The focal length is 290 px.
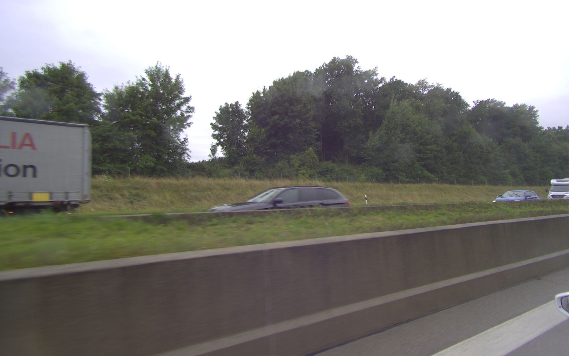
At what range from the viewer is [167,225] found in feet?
13.6

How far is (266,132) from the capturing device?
4911 centimetres

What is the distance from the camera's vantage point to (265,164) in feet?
157

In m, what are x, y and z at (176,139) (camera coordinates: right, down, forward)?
(-15.10, -5.39, 40.05)

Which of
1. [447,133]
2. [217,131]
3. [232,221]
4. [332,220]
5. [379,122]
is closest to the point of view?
[232,221]

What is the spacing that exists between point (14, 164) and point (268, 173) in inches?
1395

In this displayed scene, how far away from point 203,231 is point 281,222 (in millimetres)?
1297

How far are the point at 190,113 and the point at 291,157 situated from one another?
17.8 m

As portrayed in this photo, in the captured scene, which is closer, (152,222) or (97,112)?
(152,222)

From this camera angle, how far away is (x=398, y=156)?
55543 mm

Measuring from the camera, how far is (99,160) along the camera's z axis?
12.3m

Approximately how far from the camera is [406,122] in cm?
5842

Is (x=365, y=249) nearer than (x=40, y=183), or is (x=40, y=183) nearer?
(x=365, y=249)

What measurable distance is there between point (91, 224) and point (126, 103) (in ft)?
117

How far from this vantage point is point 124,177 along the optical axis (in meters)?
12.7

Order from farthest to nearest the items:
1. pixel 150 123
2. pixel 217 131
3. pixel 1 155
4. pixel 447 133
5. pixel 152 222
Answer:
pixel 447 133 → pixel 217 131 → pixel 150 123 → pixel 1 155 → pixel 152 222

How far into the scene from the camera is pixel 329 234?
10.1ft

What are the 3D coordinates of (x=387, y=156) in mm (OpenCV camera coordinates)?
(19125, -4325, 55189)

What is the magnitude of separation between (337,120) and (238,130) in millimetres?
21640

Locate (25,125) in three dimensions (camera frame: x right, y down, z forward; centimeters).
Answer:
(-991, -200, 1109)

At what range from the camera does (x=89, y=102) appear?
32794mm

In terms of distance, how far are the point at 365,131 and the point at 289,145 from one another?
73.3 feet

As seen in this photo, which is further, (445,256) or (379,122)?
(379,122)
